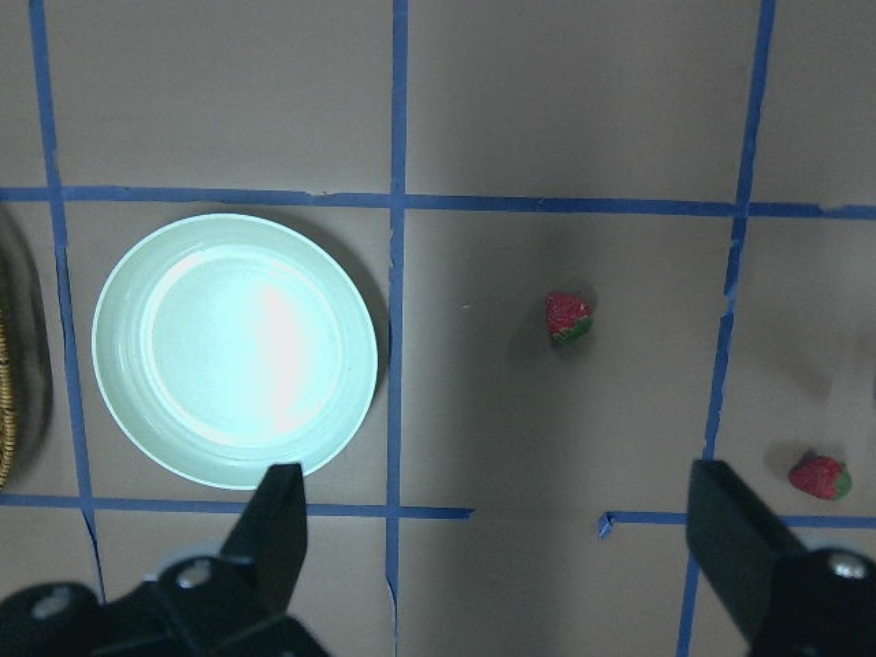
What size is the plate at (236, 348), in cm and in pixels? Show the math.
True span ~ 19.8 cm
Edge pixels: (92, 351), (375, 351)
Apparent span = 375 - 92 = 283 px
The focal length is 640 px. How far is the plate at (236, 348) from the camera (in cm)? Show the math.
Distance = focal length * true span / apparent span = 640 * 19.8 / 283 = 44.8 cm
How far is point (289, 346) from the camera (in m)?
0.462
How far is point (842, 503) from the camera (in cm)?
49.3
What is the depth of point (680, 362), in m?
0.467
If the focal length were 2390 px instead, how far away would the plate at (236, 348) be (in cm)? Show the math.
Distance = focal length * true span / apparent span = 2390 * 19.8 / 283 = 167.2 cm
